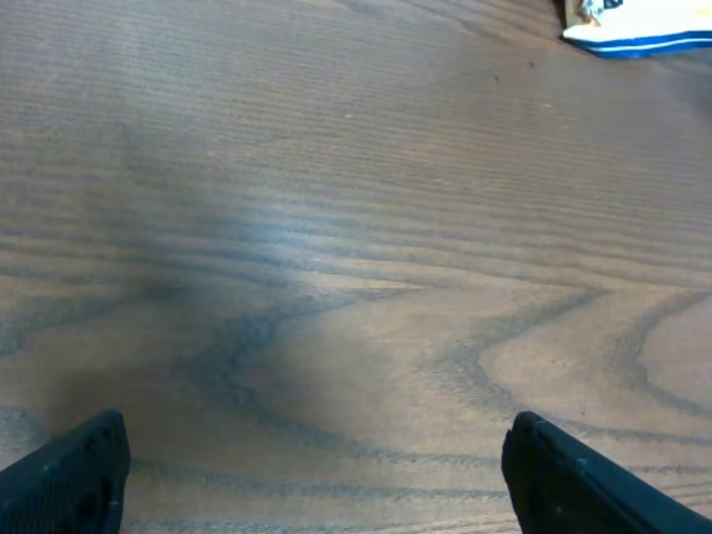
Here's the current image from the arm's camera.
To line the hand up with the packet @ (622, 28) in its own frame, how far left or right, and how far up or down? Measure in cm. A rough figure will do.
right: 22 centimeters; up: 8 centimeters
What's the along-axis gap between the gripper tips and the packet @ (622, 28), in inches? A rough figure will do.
12 inches
